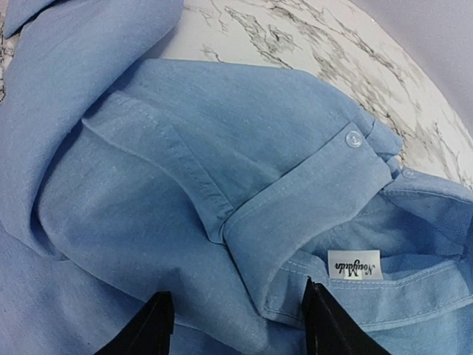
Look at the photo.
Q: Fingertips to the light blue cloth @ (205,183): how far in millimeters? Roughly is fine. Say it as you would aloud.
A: sixty-two millimetres
